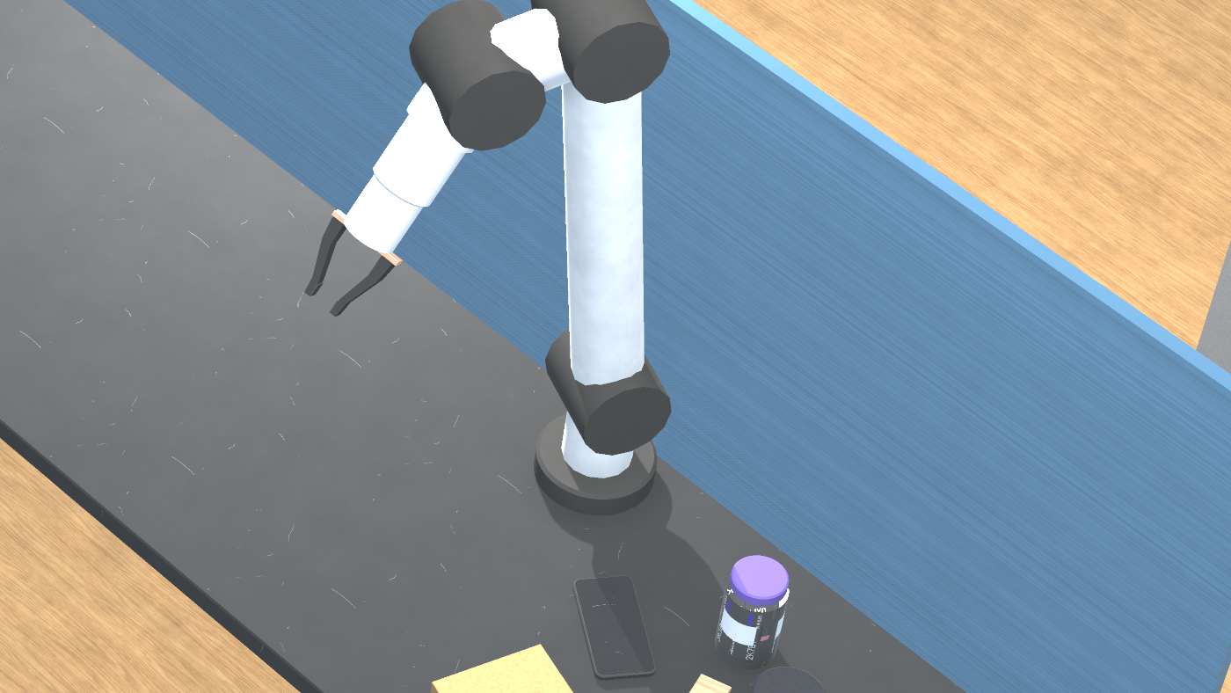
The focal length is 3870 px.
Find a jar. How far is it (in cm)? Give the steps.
Position in the image: (752, 612)
Edges: (740, 668), (764, 557)
Size in pixels = √((764 - 740)² + (668 - 557)²) = 114 px
Real size ≈ 13.1 cm
Depth = focal length × real size / size in pixels = 3870 × 13.1 / 114 = 444.7 cm
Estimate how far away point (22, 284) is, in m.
4.528
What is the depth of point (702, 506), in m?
4.403
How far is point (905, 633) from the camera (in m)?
4.594
